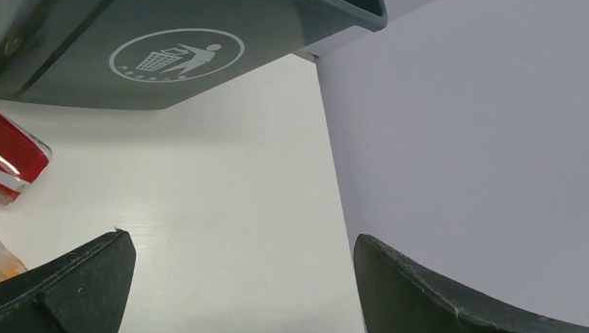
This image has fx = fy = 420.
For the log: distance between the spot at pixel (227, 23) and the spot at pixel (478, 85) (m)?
0.672 meters
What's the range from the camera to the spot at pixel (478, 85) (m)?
0.877 meters
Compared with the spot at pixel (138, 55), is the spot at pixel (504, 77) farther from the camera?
yes
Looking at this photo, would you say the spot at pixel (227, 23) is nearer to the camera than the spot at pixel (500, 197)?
yes
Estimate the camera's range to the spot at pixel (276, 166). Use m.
0.804 meters
